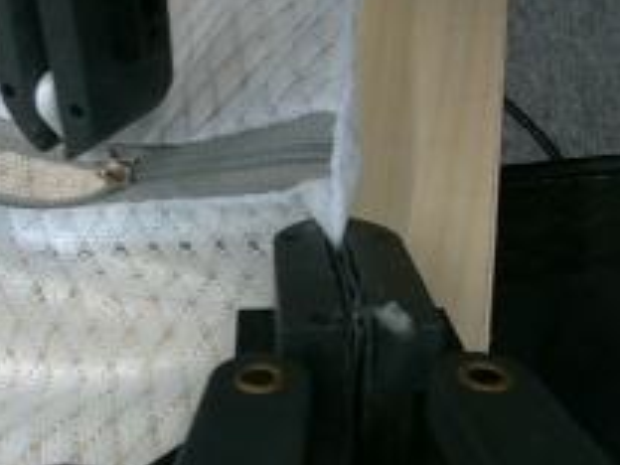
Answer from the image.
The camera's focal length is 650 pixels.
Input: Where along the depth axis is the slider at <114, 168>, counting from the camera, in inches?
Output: ~5.0 in
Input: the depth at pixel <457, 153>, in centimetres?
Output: ~12.9 cm
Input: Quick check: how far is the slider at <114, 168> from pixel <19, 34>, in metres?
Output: ~0.033 m
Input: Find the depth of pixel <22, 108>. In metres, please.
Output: ~0.108 m
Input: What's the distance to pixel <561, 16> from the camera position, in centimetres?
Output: ~84.1 cm
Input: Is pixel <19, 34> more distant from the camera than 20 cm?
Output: no
